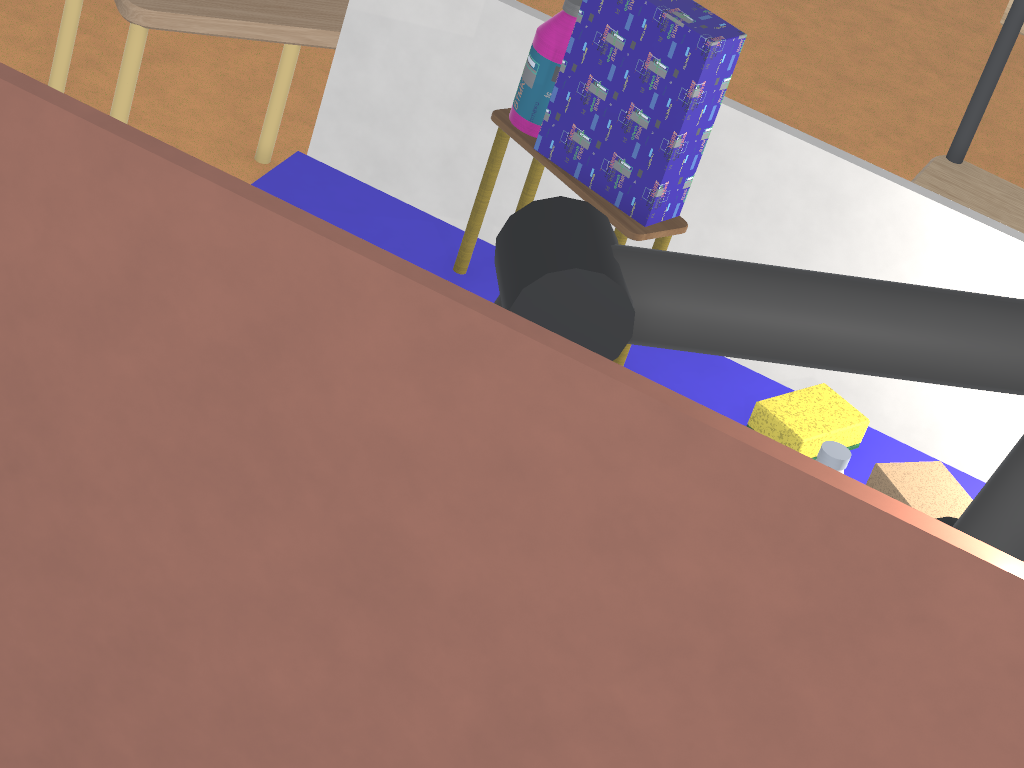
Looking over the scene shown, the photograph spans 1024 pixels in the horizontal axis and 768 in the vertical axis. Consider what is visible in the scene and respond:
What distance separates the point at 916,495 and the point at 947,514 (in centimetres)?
3.8

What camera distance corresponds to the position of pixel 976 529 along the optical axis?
216.2cm

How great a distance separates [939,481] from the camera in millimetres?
2581

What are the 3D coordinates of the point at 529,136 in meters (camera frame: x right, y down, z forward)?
(0.019, -0.264, 2.619)

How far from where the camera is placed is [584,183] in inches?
100.89

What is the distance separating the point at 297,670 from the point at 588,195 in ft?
2.71

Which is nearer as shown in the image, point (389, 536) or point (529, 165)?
point (389, 536)

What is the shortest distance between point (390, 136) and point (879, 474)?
71.7 cm

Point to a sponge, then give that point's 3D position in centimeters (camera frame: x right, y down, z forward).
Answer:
(809, 420), at (31.6, 3.9, 260.9)

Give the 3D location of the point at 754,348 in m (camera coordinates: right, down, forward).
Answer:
(0.200, -0.029, 2.030)

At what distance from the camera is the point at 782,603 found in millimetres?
1676

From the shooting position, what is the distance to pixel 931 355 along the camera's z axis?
2.04m

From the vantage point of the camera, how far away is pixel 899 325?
2.03 m

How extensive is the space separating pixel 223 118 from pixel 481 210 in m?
1.74

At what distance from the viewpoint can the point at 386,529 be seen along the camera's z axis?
5.851 ft

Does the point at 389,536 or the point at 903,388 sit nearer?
the point at 389,536

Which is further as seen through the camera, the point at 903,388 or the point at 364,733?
the point at 903,388

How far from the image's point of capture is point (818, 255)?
2718mm
